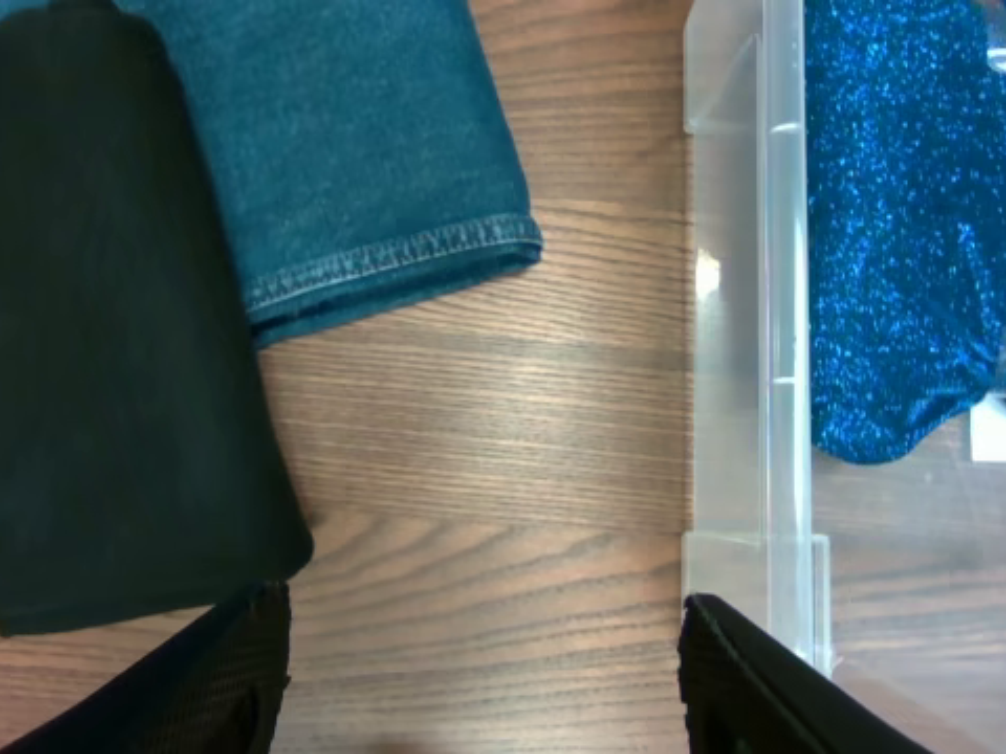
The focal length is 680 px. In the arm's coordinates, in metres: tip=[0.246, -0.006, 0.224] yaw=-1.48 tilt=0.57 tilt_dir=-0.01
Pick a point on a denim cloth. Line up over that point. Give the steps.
Denim cloth: at (342, 97)
Going straight down, the gripper lands at: (449, 502)
Offset right in the picture: about -0.048 m
Offset up in the picture: about 0.171 m
Picture right, in the arm's axes = (cos(yaw), sin(yaw)) = (cos(-1.48), sin(-1.48)) = (0.091, -0.996)
Picture up, in the arm's axes = (-sin(yaw), cos(yaw)) = (0.996, 0.091)
Move = offset right * picture right + offset up * picture up = -0.048 * (0.091, -0.996) + 0.171 * (0.996, 0.091) = (0.166, 0.063) m
Goal = tip + move = (0.246, -0.006) + (0.166, 0.063) = (0.412, 0.057) m
Length of the move = sqrt(0.166^2 + 0.063^2) = 0.178 m
Already lined up (within 0.02 m)? 0.178 >= 0.02, so no
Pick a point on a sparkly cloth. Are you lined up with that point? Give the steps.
Sparkly cloth: at (979, 166)
Going straight down, the gripper lands at: (449, 502)
Offset right in the picture: about 0.252 m
Offset up in the picture: about 0.162 m
Picture right, in the arm's axes = (cos(yaw), sin(yaw)) = (cos(-1.48), sin(-1.48)) = (0.091, -0.996)
Picture up, in the arm's axes = (-sin(yaw), cos(yaw)) = (0.996, 0.091)
Move = offset right * picture right + offset up * picture up = 0.252 * (0.091, -0.996) + 0.162 * (0.996, 0.091) = (0.184, -0.236) m
Goal = tip + move = (0.246, -0.006) + (0.184, -0.236) = (0.430, -0.242) m
Length of the move = sqrt(0.184^2 + (-0.236)^2) = 0.299 m
Lined up (within 0.02 m)? 0.299 >= 0.02, so no
